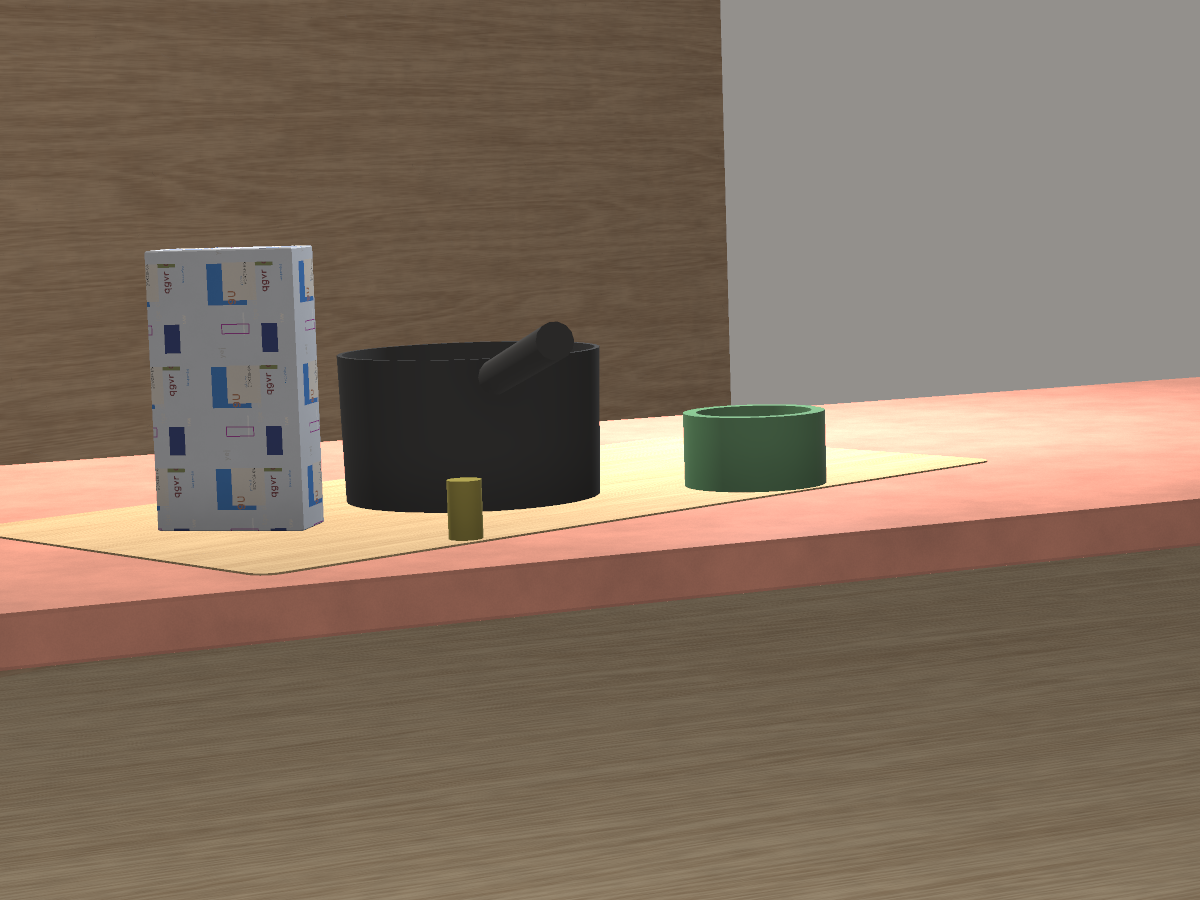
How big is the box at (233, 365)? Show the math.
Actual size ≈ 16.9 cm
Endpoints: (228, 247), (240, 530)
Size in pixels = √((240 − 228)² + (530 − 247)²) = 283 px
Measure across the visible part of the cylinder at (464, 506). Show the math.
Actual size ≈ 3.6 cm
Endpoints: (463, 478), (466, 540)
Size in pixels = √((466 − 463)² + (540 − 478)²) = 62 px
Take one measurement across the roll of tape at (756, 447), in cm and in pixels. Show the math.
Actual size ≈ 9.1 cm
Endpoints: (684, 449), (825, 446)
Size in pixels = √((825 − 684)² + (449 − 446)²) = 141 px
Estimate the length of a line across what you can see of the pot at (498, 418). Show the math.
Actual size ≈ 16.3 cm
Endpoints: (342, 429), (599, 411)
Size in pixels = √((599 − 342)² + (429 − 411)²) = 258 px
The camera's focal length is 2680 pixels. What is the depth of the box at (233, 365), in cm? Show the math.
Depth = focal length × actual size ÷ size in pixels = 2680 × 16.9 ÷ 283 = 160.0 cm
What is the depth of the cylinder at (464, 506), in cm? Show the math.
Depth = focal length × actual size ÷ size in pixels = 2680 × 3.6 ÷ 62 = 155.6 cm
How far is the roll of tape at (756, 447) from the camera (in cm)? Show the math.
Depth = focal length × actual size ÷ size in pixels = 2680 × 9.1 ÷ 141 = 173.0 cm
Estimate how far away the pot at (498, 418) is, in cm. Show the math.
Depth = focal length × actual size ÷ size in pixels = 2680 × 16.3 ÷ 258 = 169.3 cm
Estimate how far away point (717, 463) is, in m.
1.72
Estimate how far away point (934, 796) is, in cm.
404.3
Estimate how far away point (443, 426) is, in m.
1.66
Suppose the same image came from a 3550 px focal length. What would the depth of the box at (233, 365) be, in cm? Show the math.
Depth = focal length × actual size ÷ size in pixels = 3550 × 16.9 ÷ 283 = 212.0 cm
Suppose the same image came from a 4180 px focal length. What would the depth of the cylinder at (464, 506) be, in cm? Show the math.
Depth = focal length × actual size ÷ size in pixels = 4180 × 3.6 ÷ 62 = 242.7 cm
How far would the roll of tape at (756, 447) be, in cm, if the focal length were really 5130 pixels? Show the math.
Depth = focal length × actual size ÷ size in pixels = 5130 × 9.1 ÷ 141 = 331.1 cm
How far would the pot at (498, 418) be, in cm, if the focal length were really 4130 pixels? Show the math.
Depth = focal length × actual size ÷ size in pixels = 4130 × 16.3 ÷ 258 = 260.9 cm
